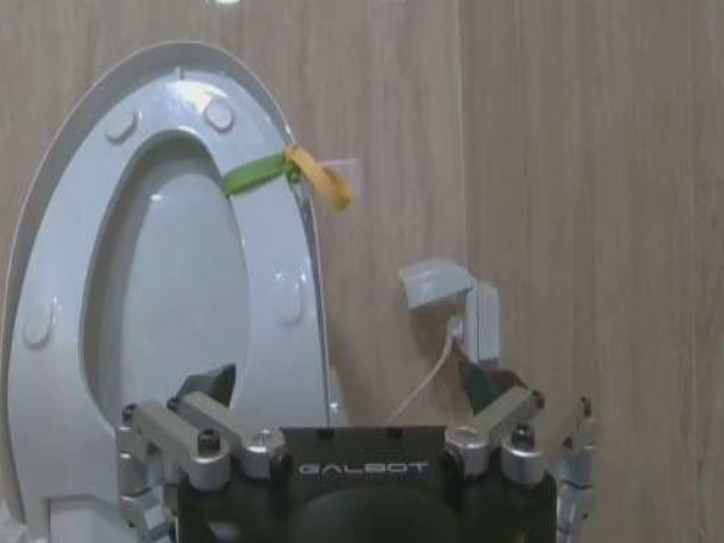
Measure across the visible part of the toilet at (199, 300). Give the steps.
Physical size ~ 38.5 cm
Edges: (5, 318), (321, 289)
Apparent size = sqrt((321 - 5)**2 + (318 - 289)**2) = 317 px
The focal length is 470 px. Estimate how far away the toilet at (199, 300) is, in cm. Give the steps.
Distance from the camera = focal length * physical size / apparent size = 470 * 38.5 / 317 = 57.1 cm
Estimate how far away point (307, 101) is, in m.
0.906
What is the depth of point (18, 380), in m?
0.541
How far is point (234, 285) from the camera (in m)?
0.626
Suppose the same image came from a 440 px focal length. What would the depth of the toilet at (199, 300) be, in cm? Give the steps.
Distance from the camera = focal length * physical size / apparent size = 440 * 38.5 / 317 = 53.4 cm
